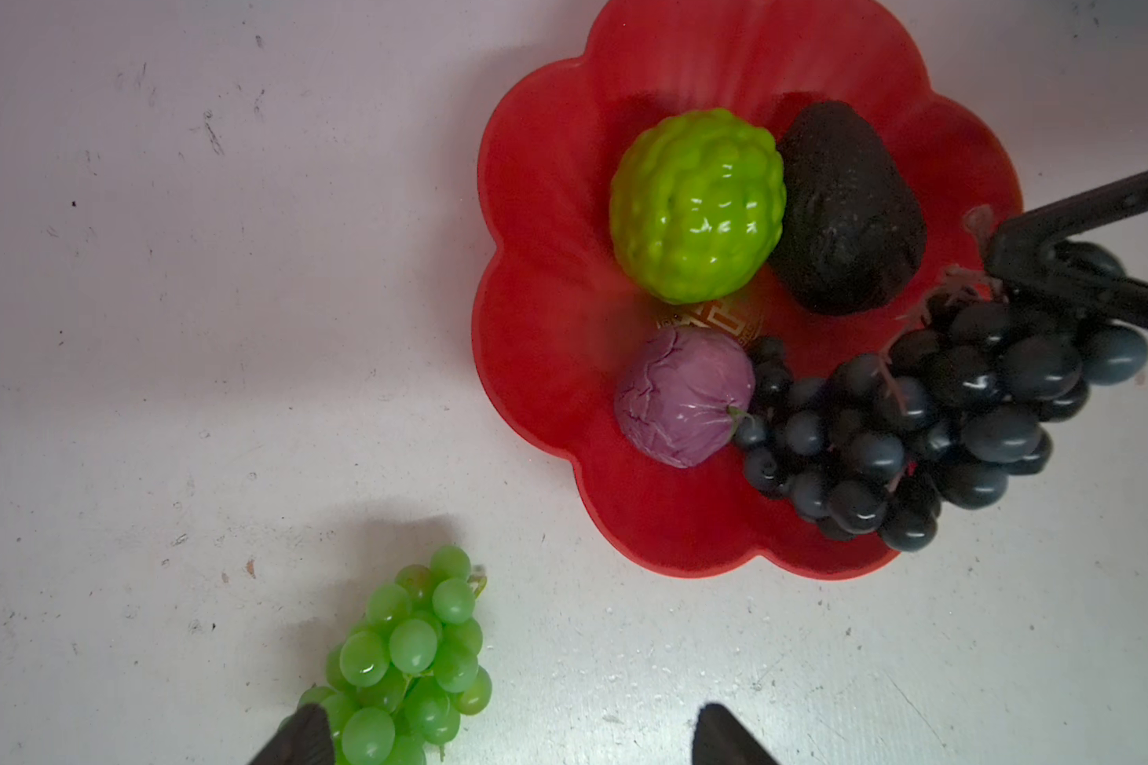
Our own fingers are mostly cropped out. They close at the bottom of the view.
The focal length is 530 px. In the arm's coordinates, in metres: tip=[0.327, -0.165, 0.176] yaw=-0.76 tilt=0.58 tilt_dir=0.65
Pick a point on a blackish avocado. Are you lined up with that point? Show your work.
Blackish avocado: pixel (849, 252)
Going straight down, the gripper lands at: (475, 600)
Offset right in the image ≈ 0.163 m
Offset up in the image ≈ 0.140 m
Image right, in the arm's axes = (cos(yaw), sin(yaw)) = (cos(-0.76), sin(-0.76)) = (0.725, -0.689)
Image up, in the arm's axes = (-sin(yaw), cos(yaw)) = (0.689, 0.725)
Move = offset right × image right + offset up × image up = 0.163 × (0.725, -0.689) + 0.140 × (0.689, 0.725) = (0.215, -0.011) m
Goal = tip + move = (0.327, -0.165) + (0.215, -0.011) = (0.542, -0.176) m
Distance to move = √(0.215² + (-0.011)²) = 0.215 m
Lined up (within 0.02 m)? 0.215 ≥ 0.02, so no
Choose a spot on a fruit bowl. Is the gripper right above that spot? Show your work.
Fruit bowl: pixel (692, 42)
Going straight down, the gripper lands at: (475, 600)
Offset right in the image ≈ 0.101 m
Offset up in the image ≈ 0.238 m
Image right, in the arm's axes = (cos(yaw), sin(yaw)) = (cos(-0.76), sin(-0.76)) = (0.725, -0.689)
Image up, in the arm's axes = (-sin(yaw), cos(yaw)) = (0.689, 0.725)
Move = offset right × image right + offset up × image up = 0.101 × (0.725, -0.689) + 0.238 × (0.689, 0.725) = (0.237, 0.103) m
Goal = tip + move = (0.327, -0.165) + (0.237, 0.103) = (0.564, -0.062) m
Distance to move = √(0.237² + 0.103²) = 0.258 m
Lined up (within 0.02 m)? 0.258 ≥ 0.02, so no
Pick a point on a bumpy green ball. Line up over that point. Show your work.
Bumpy green ball: pixel (697, 186)
Going straight down, the gripper lands at: (475, 600)
Offset right in the image ≈ 0.089 m
Offset up in the image ≈ 0.158 m
Image right, in the arm's axes = (cos(yaw), sin(yaw)) = (cos(-0.76), sin(-0.76)) = (0.725, -0.689)
Image up, in the arm's axes = (-sin(yaw), cos(yaw)) = (0.689, 0.725)
Move = offset right × image right + offset up × image up = 0.089 × (0.725, -0.689) + 0.158 × (0.689, 0.725) = (0.173, 0.053) m
Goal = tip + move = (0.327, -0.165) + (0.173, 0.053) = (0.500, -0.112) m
Distance to move = √(0.173² + 0.053²) = 0.181 m
Lined up to begin with (within 0.02 m)? 0.181 ≥ 0.02, so no
